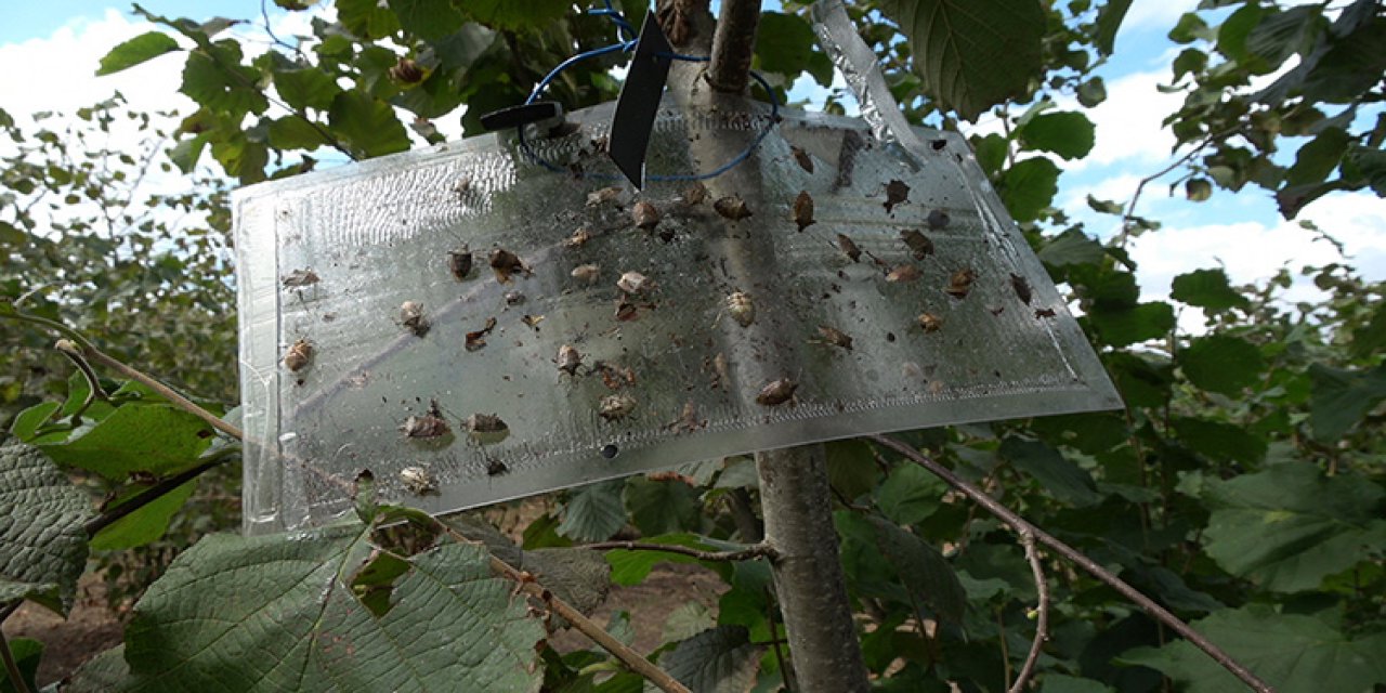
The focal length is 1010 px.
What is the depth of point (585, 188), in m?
0.406
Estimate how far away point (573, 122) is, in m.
0.418
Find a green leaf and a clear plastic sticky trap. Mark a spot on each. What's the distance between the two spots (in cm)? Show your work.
Green leaf: pixel (134, 442), depth ≈ 33.3 cm
Clear plastic sticky trap: pixel (631, 310), depth ≈ 37.6 cm
Gap in the image plane ≈ 16.8 cm
Depth gap = 37.6 - 33.3 = 4.3 cm
Distance = √(gap in the image plane² + depth gap²) = √(16.8² + 4.3²) = 17.3 cm
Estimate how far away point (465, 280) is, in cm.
37.8
